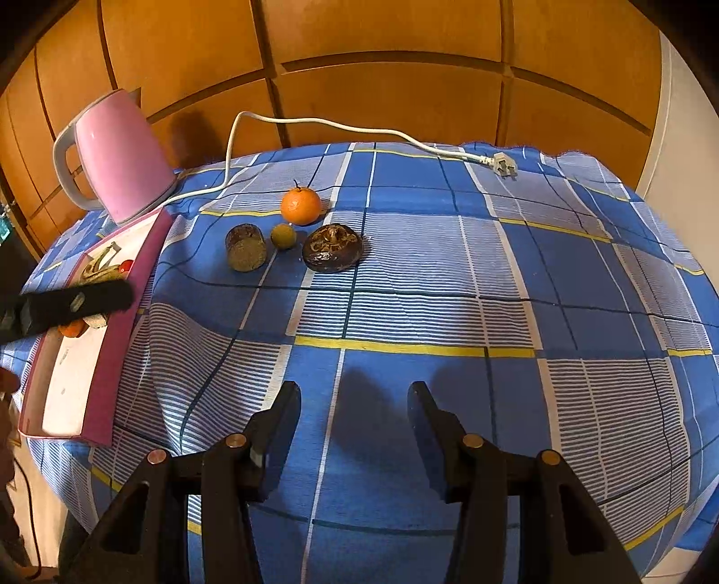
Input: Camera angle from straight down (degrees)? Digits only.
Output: 41
